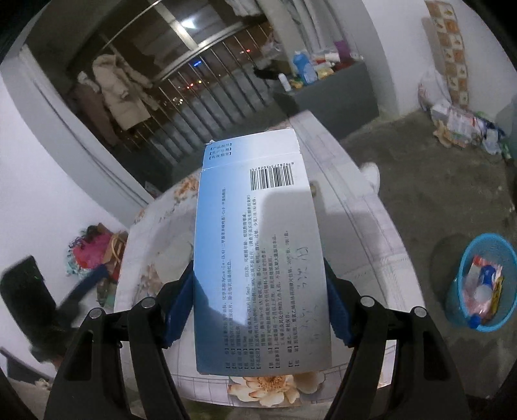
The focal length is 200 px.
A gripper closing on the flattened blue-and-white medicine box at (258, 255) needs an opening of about 7 cm.
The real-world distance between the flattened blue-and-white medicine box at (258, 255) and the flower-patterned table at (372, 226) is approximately 18 cm.
